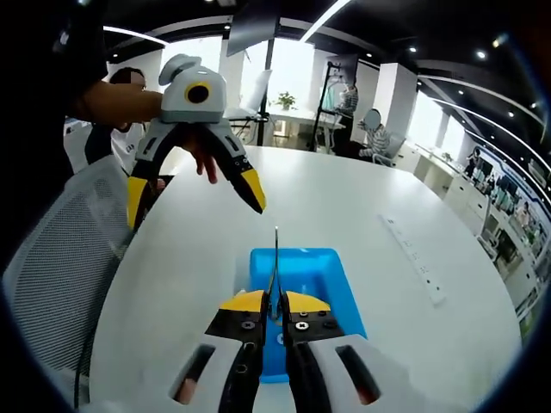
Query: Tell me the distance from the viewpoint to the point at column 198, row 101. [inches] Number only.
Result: 6.1
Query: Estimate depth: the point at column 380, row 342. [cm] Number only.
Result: 17.6
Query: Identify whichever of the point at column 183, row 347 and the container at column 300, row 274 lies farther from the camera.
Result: container at column 300, row 274
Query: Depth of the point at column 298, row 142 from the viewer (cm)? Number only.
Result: 291.2
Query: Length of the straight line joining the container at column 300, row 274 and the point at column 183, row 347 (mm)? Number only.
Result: 198
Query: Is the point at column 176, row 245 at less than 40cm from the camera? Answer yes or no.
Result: Yes.
